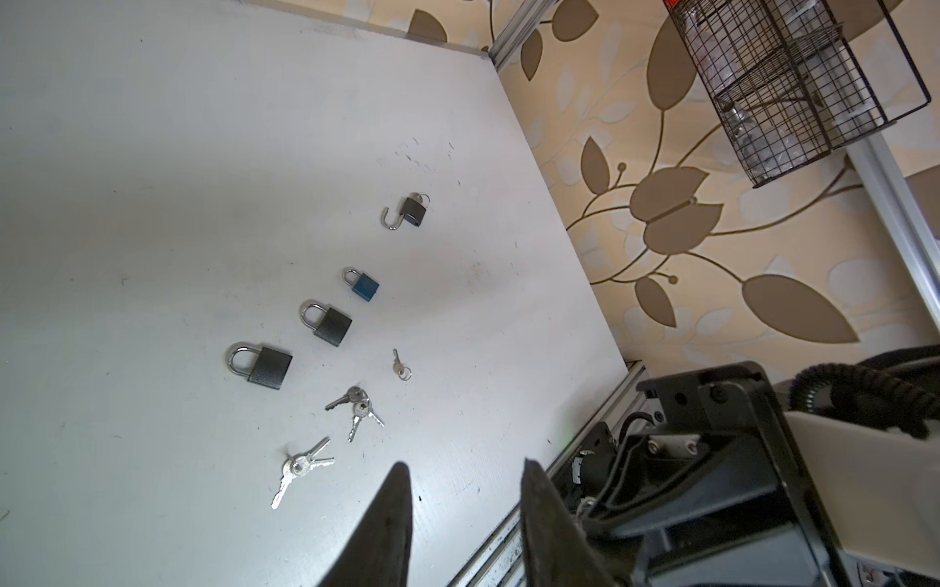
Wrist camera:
Prompt: If the gripper moved a little to the right in this view, would it get closer to the blue padlock near 364,286?
A: no
B: yes
Response: A: no

Prompt: From the camera's view, if the gripper moved a little leftward, would the space between it and the small key near 354,396 get smaller or larger?
A: smaller
B: larger
Response: A: smaller

